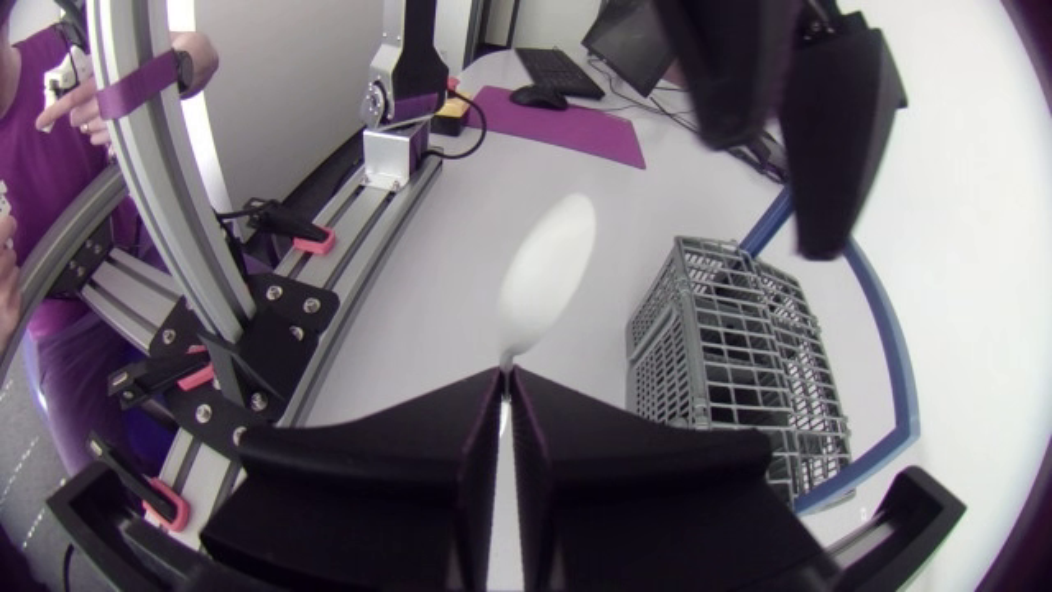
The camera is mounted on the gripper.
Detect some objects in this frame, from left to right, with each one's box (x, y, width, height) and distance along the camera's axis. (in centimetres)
1. red and black clamp: [248, 199, 87, 56], 29.9 cm
2. purple mouse pad: [473, 86, 173, 83], 68.8 cm
3. black computer mouse: [510, 86, 59, 24], 71.2 cm
4. black keyboard: [516, 48, 89, 51], 92.5 cm
5. black monitor: [582, 0, 92, 97], 89.3 cm

